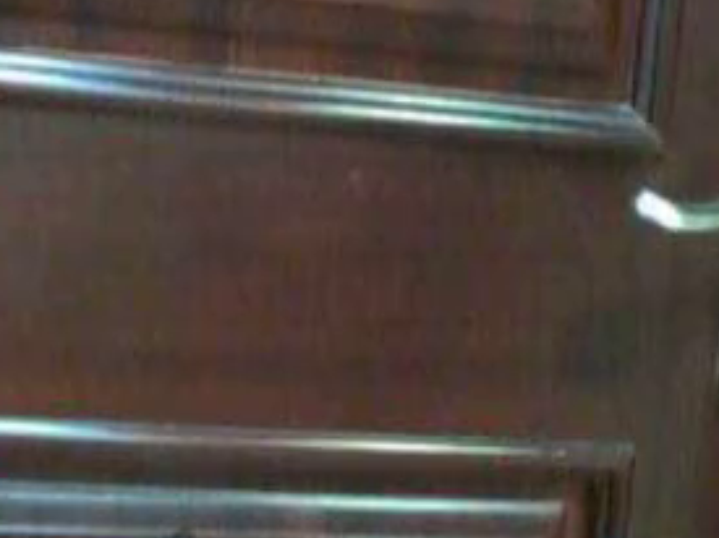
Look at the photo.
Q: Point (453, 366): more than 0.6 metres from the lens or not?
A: no
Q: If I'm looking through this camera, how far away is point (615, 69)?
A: Point (615, 69) sits about 0.427 metres away.
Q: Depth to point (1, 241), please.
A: I'd say 0.401 metres.
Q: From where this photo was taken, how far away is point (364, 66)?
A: The depth is 0.413 metres.
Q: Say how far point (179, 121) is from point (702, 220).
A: roughly 0.246 metres
